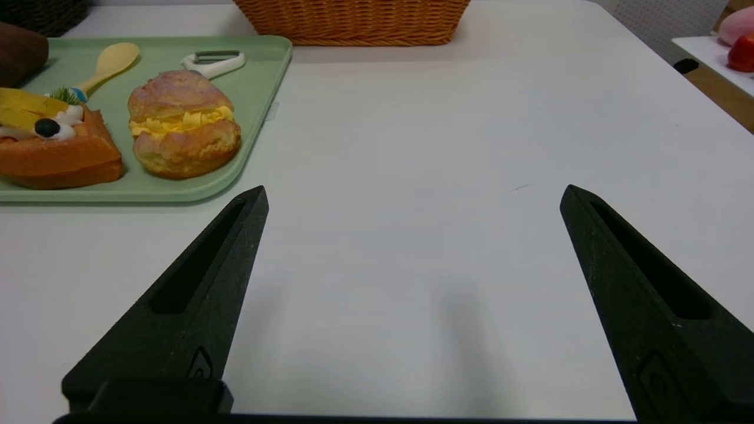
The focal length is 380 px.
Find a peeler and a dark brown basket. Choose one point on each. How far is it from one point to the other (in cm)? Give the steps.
Peeler: at (213, 62), depth ≈ 39.8 cm
Dark brown basket: at (45, 19), depth ≈ 47.0 cm
Difference in the image plane ≈ 25.2 cm
Depth difference = 47.0 - 39.8 = 7.2 cm
Straight-line distance = √(difference in the image plane² + depth difference²) = √(25.2² + 7.2²) = 26.2 cm
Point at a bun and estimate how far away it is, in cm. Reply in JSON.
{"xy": [74, 162], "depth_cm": 24.8}
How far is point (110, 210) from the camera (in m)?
0.252
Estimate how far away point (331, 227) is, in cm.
23.9
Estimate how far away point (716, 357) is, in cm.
6.9
